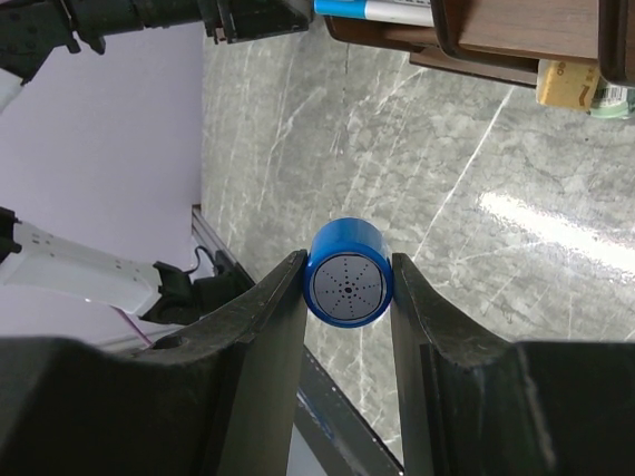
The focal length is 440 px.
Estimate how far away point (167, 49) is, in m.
0.814
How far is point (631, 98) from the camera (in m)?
0.188
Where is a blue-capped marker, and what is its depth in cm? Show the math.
Location: (345, 249)
Edges: (305, 272), (392, 272)
Size in pixels = 392 − 305 = 87 px
Actual size ≈ 2.5 cm
Distance from the camera = focal length × actual size ÷ size in pixels = 440 × 2.5 ÷ 87 = 12.6 cm
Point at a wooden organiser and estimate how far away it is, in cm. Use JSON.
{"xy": [514, 3], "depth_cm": 16.8}
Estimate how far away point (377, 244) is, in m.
0.134
